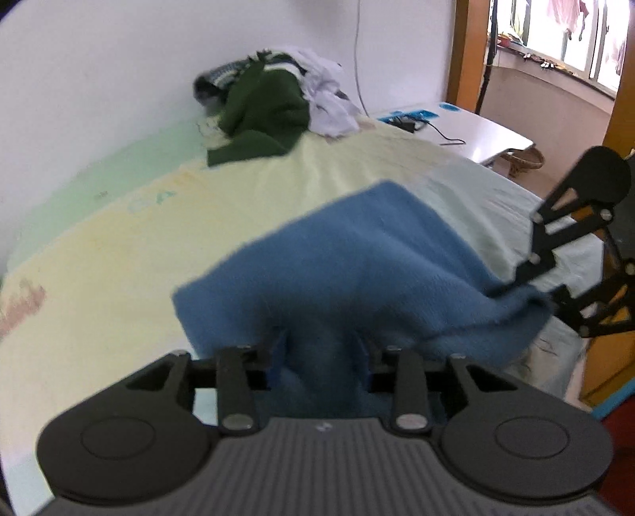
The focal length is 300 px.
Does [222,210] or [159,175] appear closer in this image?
[222,210]

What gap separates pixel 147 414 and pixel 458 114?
1304 millimetres

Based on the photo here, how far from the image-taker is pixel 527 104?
1689 mm

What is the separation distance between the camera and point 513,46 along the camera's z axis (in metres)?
1.302

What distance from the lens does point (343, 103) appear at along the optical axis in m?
0.509

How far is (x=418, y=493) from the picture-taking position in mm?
39

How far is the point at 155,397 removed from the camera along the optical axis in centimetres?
6.0

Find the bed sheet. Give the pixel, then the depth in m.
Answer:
[119,258], 0.285 m

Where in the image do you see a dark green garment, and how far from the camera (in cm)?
[262,115], 46.6 cm

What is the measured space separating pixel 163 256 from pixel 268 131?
0.302 metres

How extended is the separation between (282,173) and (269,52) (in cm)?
33.2

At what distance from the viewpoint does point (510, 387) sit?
0.067 meters

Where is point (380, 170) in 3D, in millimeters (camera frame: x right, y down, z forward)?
(73, -130, 395)

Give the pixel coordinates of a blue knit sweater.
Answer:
(357, 258)

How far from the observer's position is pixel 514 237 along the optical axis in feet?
0.972

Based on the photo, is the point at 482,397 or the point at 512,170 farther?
the point at 512,170

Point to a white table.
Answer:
(476, 135)

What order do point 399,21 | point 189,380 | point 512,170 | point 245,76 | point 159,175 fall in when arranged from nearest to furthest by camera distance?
point 189,380 → point 159,175 → point 245,76 → point 399,21 → point 512,170

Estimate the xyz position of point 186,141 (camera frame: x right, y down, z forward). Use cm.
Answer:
(-28.2, -24.5, 50.9)

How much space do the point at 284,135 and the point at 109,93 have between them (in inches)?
16.12

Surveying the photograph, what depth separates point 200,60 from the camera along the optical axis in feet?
1.666
